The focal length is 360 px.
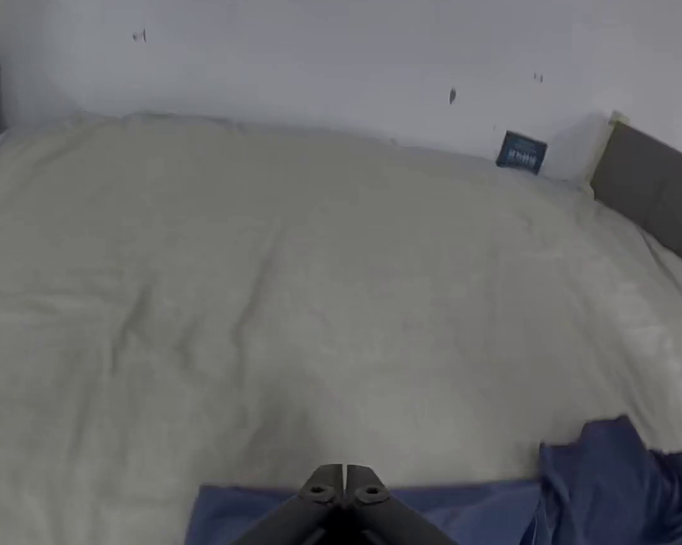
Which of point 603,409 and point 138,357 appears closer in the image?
point 138,357

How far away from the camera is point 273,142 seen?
0.80 m

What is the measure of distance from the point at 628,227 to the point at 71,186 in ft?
4.29

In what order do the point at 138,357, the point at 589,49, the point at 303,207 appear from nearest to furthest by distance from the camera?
1. the point at 138,357
2. the point at 303,207
3. the point at 589,49

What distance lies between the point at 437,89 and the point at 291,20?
48.3cm

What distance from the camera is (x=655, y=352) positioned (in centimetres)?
39.6

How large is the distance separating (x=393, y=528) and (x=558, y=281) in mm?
542

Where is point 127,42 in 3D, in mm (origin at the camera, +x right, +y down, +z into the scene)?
(-659, -732, 856)

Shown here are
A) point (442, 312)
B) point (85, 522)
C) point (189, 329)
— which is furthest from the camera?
point (442, 312)

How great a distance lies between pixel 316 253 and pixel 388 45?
83.4cm

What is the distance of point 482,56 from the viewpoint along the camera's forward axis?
3.092 feet

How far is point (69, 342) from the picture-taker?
0.26m

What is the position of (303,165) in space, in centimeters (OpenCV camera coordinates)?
(-7.4, -21.3, 69.4)

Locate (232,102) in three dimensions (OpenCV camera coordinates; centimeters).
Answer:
(-33.1, -52.9, 100.8)

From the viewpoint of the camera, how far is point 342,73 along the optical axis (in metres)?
0.98

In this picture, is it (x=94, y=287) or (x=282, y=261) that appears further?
(x=282, y=261)

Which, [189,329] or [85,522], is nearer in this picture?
[85,522]

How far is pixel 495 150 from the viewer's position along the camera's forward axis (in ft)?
3.68

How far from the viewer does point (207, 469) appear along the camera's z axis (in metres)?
0.21

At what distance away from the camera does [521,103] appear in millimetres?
1027

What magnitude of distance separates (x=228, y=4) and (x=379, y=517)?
118.6cm

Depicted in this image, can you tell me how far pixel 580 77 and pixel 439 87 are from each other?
526 mm

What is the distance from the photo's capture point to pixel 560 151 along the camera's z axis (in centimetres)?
111.5
